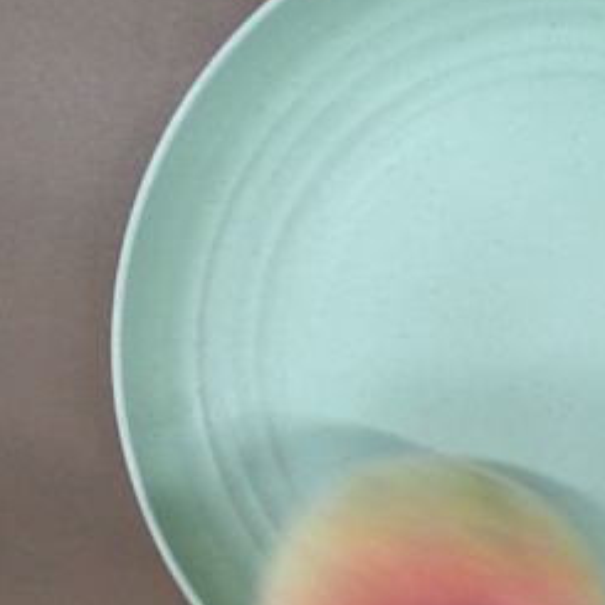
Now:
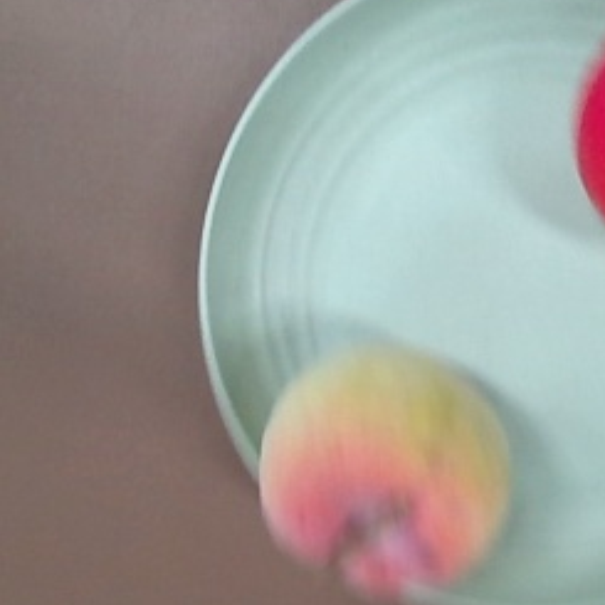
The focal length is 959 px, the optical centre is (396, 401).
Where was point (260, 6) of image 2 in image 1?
[140, 43]
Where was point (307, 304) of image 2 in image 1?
[269, 424]
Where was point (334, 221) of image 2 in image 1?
[287, 307]
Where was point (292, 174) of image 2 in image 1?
[220, 255]
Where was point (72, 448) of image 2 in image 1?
out of view
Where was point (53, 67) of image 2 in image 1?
out of view
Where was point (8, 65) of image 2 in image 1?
out of view
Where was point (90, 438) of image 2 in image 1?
out of view
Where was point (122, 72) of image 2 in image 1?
out of view
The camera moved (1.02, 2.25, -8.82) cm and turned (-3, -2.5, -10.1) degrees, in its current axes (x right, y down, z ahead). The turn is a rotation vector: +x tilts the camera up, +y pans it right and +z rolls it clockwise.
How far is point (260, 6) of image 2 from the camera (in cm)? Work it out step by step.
Same point in image 1: (140, 43)
Lens distortion: small
Corrected for the turn = (140, 43) rotated by (3, 2.5, 10.1) degrees = (251, -48)
Disparity in y = -48 - 6 = -54 px
Pixels from centre = -48 - 401 = -449 px
Depth = (focal length * move down - pixels from centre * move ahead) / disparity = (959 * 2.25 - (-449) * (-8.82)) / (-54) = (2157.75 - 3960.18) / (-54) = -1802.43 / (-54) = 33.4 cm
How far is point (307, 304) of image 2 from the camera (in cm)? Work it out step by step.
Same point in image 1: (269, 424)
Lens distortion: small
Corrected for the turn = (269, 424) rotated by (3, 2.5, 10.1) degrees = (313, 355)
Disparity in y = 355 - 304 = 51 px
Pixels from centre = 355 - 401 = -46 px
Depth = (focal length * move down - pixels from centre * move ahead) / disparity = (959 * 2.25 - (-46) * (-8.82)) / 51 = (2157.75 - 405.72) / 51 = 1752.03 / 51 = 34.4 cm
